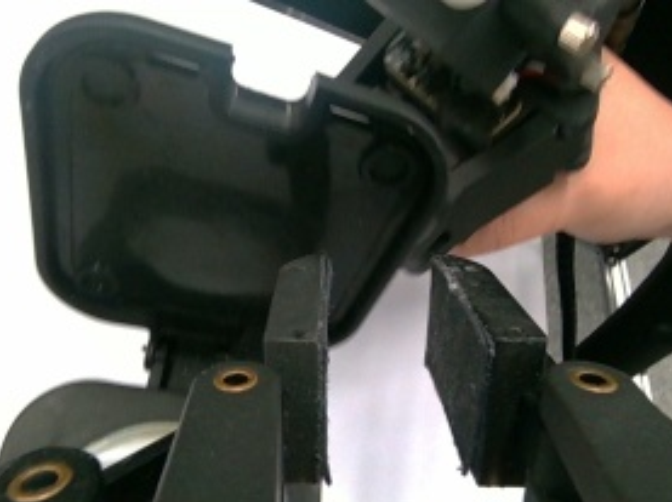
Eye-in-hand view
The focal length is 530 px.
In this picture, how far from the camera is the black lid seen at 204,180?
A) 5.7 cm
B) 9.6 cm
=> B) 9.6 cm
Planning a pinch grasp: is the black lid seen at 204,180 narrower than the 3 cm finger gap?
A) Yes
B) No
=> B) No
